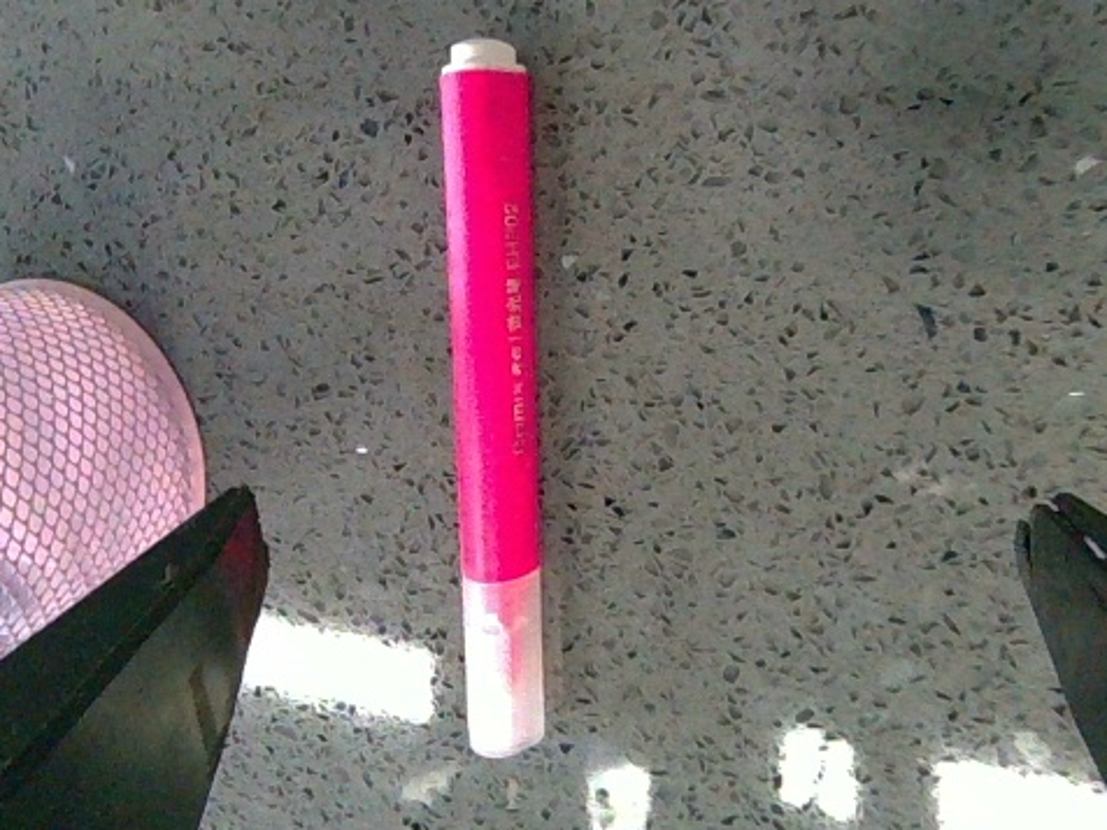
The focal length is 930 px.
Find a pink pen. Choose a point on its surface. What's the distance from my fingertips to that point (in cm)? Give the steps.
Where the fingertips would meet: pixel (621, 519), depth ~ 10.0 cm
Pink pen: pixel (484, 80), depth ~ 15.9 cm
Ahead = object depth - fingertip depth = 15.9 - 10.0 = 5.9 cm
Right of the fingertips ~ -1.9 cm
Down from the fingertips ~ -6.2 cm
Distance = sqrt(ahead**2 + right**2 + down**2) = sqrt(5.9**2 + (-1.9)**2 + (-6.2)**2) = 8.8 cm
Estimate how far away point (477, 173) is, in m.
0.16
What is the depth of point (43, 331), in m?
0.19
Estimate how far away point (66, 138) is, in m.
0.20
